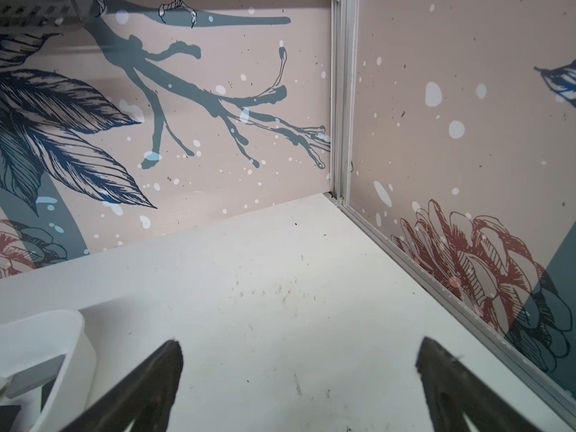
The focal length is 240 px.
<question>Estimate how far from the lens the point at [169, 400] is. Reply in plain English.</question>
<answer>The estimated depth of the point at [169, 400] from the camera is 8.9 centimeters.</answer>
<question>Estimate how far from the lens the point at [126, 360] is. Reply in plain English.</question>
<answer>The estimated depth of the point at [126, 360] from the camera is 31.1 centimeters.</answer>
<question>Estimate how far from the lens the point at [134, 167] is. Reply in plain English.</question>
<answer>The estimated depth of the point at [134, 167] from the camera is 49.5 centimeters.</answer>
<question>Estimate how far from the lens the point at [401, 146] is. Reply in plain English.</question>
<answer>The estimated depth of the point at [401, 146] from the camera is 43.5 centimeters.</answer>
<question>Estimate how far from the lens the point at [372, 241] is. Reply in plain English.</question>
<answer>The estimated depth of the point at [372, 241] from the camera is 46.2 centimeters.</answer>
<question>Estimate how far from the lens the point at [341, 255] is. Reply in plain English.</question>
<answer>The estimated depth of the point at [341, 255] from the camera is 43.5 centimeters.</answer>
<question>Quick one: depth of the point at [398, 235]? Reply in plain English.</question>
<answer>The point at [398, 235] appears at a camera distance of 50.4 centimeters.</answer>
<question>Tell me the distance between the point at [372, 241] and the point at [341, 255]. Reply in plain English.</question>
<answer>In the real scene, the point at [372, 241] and the point at [341, 255] are separated by 7.4 centimeters, point to point.</answer>
